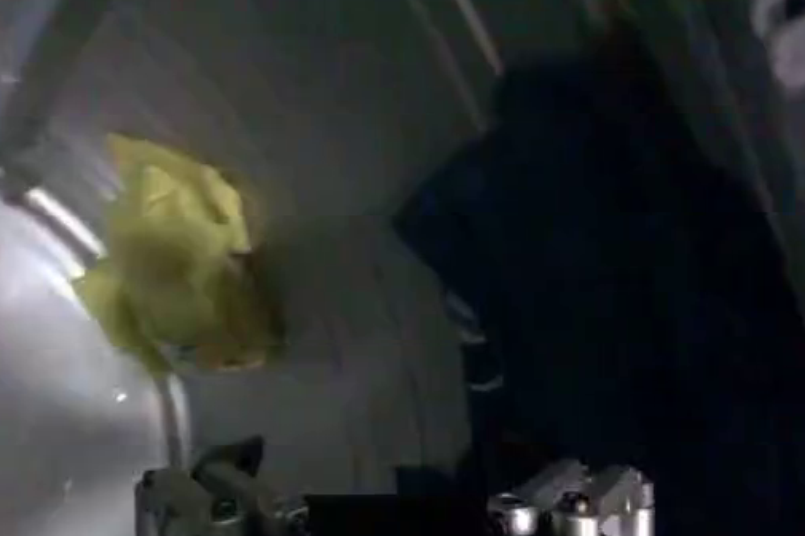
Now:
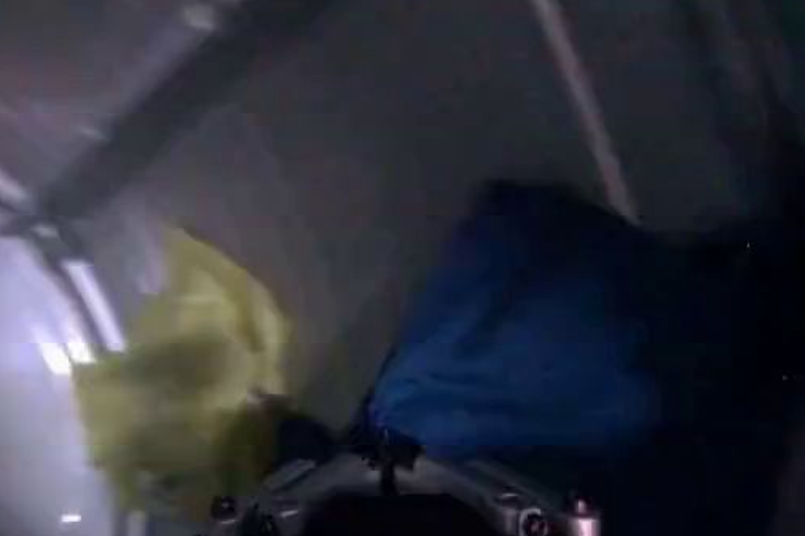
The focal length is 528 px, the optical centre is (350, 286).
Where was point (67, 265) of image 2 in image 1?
[28, 196]
